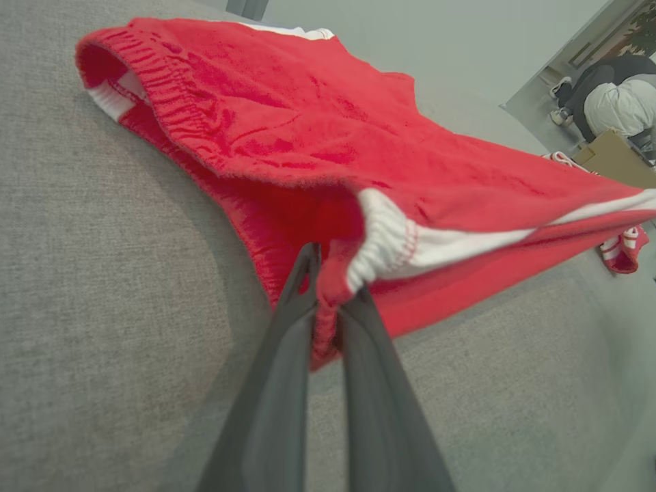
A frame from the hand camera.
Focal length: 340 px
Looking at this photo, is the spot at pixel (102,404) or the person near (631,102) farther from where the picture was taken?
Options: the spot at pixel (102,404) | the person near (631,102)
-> the person near (631,102)
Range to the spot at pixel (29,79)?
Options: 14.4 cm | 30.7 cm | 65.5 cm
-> 14.4 cm
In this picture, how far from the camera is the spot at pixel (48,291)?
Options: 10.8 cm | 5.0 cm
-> 10.8 cm
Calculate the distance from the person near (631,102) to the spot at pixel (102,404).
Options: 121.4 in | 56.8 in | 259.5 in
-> 121.4 in
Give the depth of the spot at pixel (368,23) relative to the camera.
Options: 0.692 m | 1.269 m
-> 0.692 m
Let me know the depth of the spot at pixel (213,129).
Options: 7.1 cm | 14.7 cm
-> 14.7 cm
